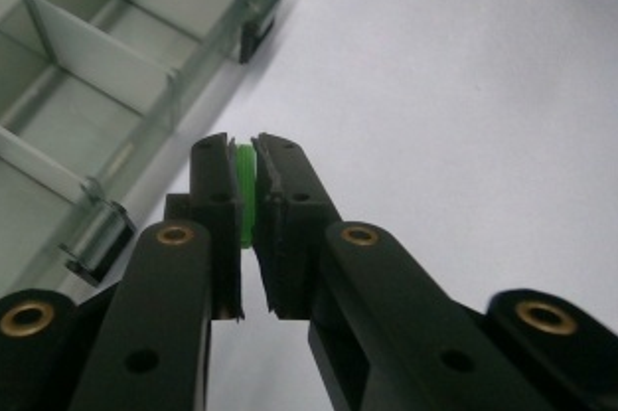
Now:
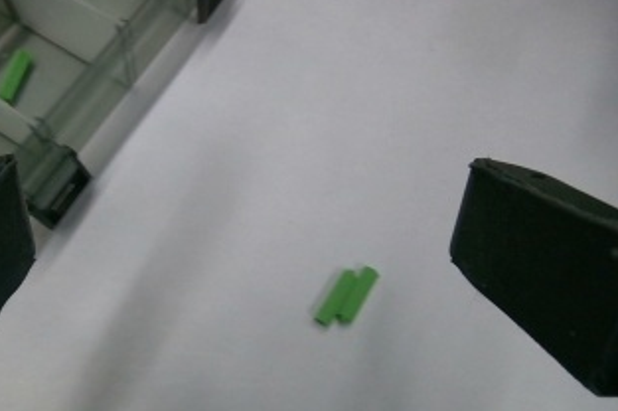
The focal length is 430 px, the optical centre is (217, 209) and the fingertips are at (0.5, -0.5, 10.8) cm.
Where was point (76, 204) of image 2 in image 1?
[120, 258]
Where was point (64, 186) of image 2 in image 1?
[112, 244]
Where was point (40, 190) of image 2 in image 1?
[89, 251]
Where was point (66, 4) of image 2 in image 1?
[113, 52]
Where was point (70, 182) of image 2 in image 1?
[117, 239]
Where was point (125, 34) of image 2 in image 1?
[176, 84]
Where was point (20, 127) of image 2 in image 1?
[72, 187]
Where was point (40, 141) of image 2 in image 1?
[90, 199]
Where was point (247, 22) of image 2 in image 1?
[289, 60]
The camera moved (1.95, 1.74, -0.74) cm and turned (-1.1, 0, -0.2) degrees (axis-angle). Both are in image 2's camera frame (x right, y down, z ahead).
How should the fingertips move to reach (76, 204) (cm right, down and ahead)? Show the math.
Same point in image 1: (120, 258)
Lens distortion: small
Without the rotation = (120, 258) rotated by (1.1, 0, 0.2) degrees = (120, 249)
Shift in y = 249 - 204 = 45 px
Pixels from centre = 249 - 209 = 40 px
Depth = (focal length * move down - pixels from centre * move ahead) / shift = (430 * 1.74 - 40 * (-0.74)) / 45 = (748.2 - (-29.6)) / 45 = 777.8 / 45 = 17.3 cm
Right of the camera = (x - centre x) * depth / focal length = (76 - 217) * 17.3 / 430 = -5.7 cm
Down from the camera = (y - centre y) * depth / focal length = (204 - 209) * 17.3 / 430 = -0.2 cm
From the fingertips = (right, down, depth) - fingertips = (-5.7, -0.2, 17.3) - (0.5, -0.5, 10.8) = (-6.2, 0.3, 6.5) cm
If I closed now, would that point be between the fingertips? no
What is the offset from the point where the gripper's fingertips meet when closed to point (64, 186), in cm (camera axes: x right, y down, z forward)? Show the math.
Same point in image 1: (112, 244)
Lens distortion: small
Without the rotation = (112, 244) rotated by (1.1, 0, 0.2) degrees = (112, 235)
Shift in y = 235 - 186 = 49 px
Pixels from centre = 235 - 209 = 26 px
Depth = (focal length * move down - pixels from centre * move ahead) / shift = (430 * 1.74 - 26 * (-0.74)) / 49 = (748.2 - (-19.24)) / 49 = 767.44 / 49 = 15.7 cm
Right of the camera = (x - centre x) * depth / focal length = (64 - 217) * 15.7 / 430 = -5.6 cm
Down from the camera = (y - centre y) * depth / focal length = (186 - 209) * 15.7 / 430 = -0.8 cm
From the fingertips = (right, down, depth) - fingertips = (-5.6, -0.8, 15.7) - (0.5, -0.5, 10.8) = (-6.1, -0.3, 4.9) cm
If I closed now, would that point be between the fingertips? no
